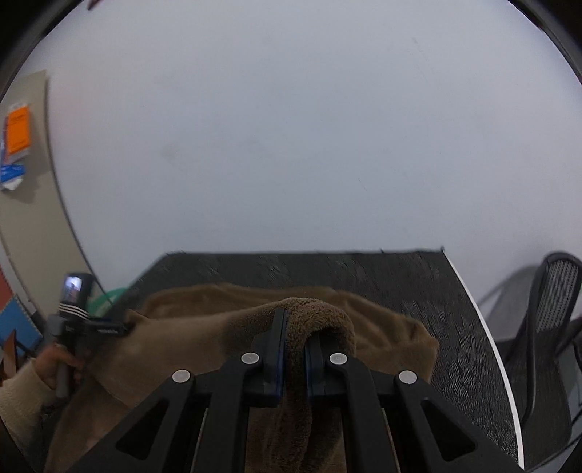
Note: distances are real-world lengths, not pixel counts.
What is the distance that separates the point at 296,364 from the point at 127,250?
32.93 inches

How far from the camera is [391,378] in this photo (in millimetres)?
68

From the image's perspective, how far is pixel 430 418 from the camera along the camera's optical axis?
4.7 cm

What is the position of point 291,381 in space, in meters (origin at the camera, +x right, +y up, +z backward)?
(-0.001, -0.056, -0.086)

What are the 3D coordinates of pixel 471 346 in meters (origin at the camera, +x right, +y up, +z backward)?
(0.286, -0.153, -0.252)

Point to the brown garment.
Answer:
[317,313]

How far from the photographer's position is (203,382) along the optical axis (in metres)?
0.066

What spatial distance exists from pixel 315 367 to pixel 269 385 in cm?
1.9

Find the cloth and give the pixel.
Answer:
(204,328)

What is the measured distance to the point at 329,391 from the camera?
0.065 metres

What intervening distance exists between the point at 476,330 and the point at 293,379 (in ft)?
1.235

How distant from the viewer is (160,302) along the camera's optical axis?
43.4 cm

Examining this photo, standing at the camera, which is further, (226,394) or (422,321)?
(422,321)

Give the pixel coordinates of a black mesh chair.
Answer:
(546, 328)

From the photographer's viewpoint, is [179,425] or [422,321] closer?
[179,425]

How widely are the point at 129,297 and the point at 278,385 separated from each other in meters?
0.577

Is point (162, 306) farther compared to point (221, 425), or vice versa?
point (162, 306)

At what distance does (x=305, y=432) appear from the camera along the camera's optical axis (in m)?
0.095

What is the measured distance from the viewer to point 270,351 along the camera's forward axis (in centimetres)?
8.1

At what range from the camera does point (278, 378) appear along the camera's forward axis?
70 mm
